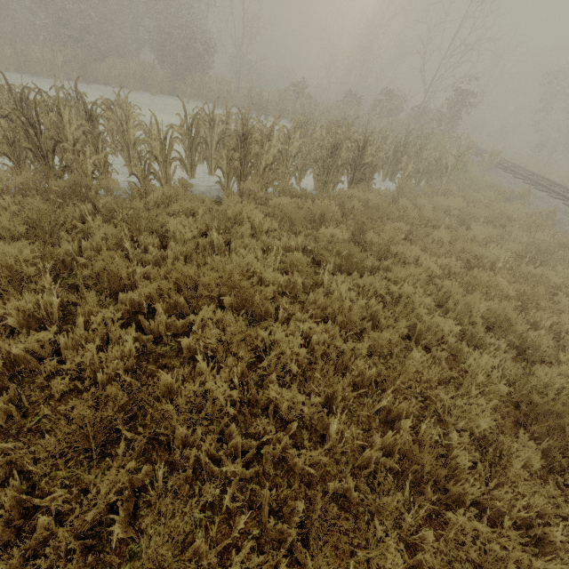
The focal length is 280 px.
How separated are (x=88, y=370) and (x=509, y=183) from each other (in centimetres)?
1782

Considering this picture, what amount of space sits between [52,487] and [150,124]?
889 centimetres

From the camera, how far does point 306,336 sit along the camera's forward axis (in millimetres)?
3795

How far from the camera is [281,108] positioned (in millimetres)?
19281

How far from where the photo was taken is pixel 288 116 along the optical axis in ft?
64.6

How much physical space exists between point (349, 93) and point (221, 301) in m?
25.9

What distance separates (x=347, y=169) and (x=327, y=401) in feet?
23.7

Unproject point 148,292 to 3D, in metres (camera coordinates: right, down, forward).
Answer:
(-1.71, 0.09, 3.57)

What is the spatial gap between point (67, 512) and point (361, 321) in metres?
3.49

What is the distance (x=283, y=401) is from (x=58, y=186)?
5559mm

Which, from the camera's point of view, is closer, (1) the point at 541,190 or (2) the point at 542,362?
(2) the point at 542,362

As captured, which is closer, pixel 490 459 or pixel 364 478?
pixel 364 478

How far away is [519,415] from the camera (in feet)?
11.0

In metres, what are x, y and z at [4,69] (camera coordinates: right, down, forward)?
(-16.99, -13.01, 17.23)

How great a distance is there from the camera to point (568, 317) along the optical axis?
471 centimetres

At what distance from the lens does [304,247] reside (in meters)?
5.75

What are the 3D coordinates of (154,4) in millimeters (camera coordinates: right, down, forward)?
(-9335, -20104, 20391)

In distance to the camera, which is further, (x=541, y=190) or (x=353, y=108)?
(x=353, y=108)

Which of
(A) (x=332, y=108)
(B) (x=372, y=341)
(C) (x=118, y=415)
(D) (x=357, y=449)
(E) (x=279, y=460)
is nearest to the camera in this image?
(C) (x=118, y=415)

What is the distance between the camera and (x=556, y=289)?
19.8ft

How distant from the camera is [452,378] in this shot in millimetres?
3883

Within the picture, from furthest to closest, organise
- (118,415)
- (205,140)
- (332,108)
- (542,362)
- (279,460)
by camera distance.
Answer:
(332,108) → (205,140) → (542,362) → (279,460) → (118,415)

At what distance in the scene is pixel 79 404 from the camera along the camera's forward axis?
2443 millimetres
